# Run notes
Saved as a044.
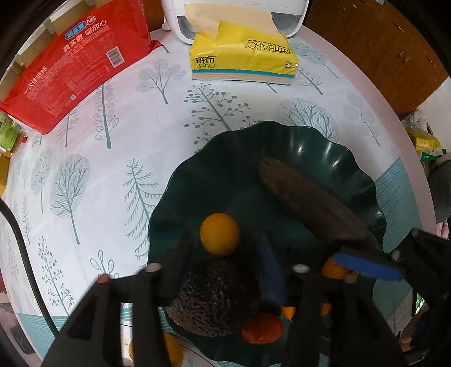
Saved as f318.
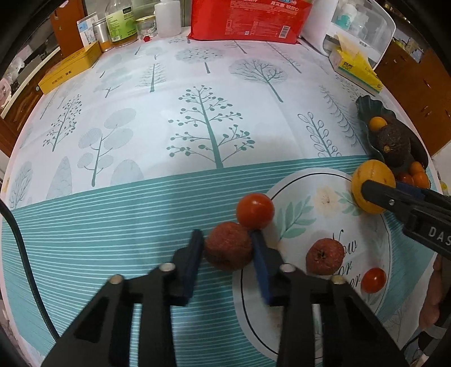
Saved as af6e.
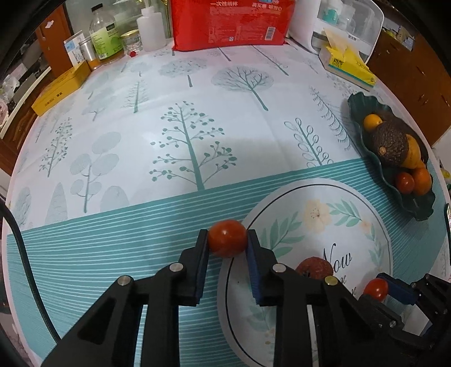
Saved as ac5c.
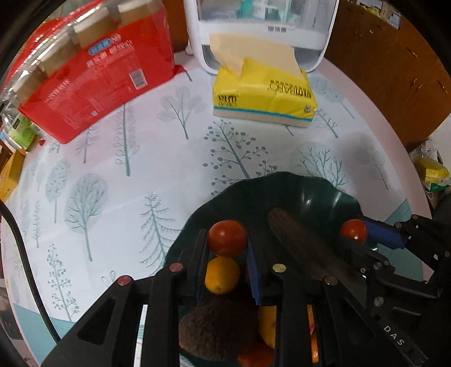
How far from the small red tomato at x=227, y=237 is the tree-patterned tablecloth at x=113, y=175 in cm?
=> 18.7 centimeters
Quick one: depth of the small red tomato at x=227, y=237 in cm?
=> 10.1 centimeters
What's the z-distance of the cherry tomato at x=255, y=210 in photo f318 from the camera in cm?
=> 11.2 centimeters
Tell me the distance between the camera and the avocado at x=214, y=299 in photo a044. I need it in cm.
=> 8.4 centimeters
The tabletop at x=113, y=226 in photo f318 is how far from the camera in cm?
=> 12.3 centimeters
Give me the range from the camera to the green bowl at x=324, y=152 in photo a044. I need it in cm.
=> 15.0 centimeters
